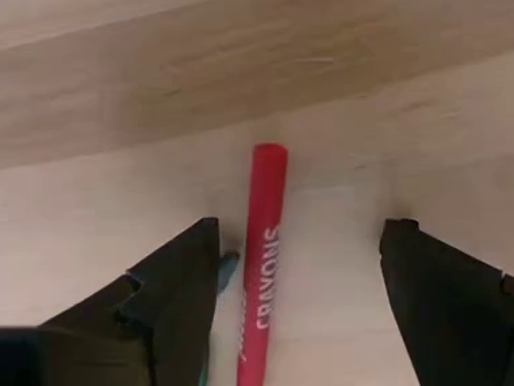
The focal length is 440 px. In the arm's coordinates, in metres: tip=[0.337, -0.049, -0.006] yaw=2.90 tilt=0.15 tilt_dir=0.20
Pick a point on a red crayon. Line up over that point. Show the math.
Red crayon: at (264, 266)
Spot straight below the gripper: (306, 235)
Offset right in the picture: about -0.010 m
Offset up in the picture: about -0.008 m
Picture right, in the arm's axes = (cos(yaw), sin(yaw)) = (cos(2.90), sin(2.90)) = (-0.971, 0.239)
Picture up, in the arm's axes = (-sin(yaw), cos(yaw)) = (-0.239, -0.971)
Move = offset right * picture right + offset up * picture up = -0.010 * (-0.971, 0.239) + (-0.008) * (-0.239, -0.971) = (0.012, 0.005) m
Target = tip + move = (0.337, -0.049) + (0.012, 0.005) = (0.349, -0.044) m
Length of the move = sqrt(0.012^2 + 0.005^2) = 0.013 m
Lined up to begin with (within 0.02 m)? 0.013 < 0.02, so yes
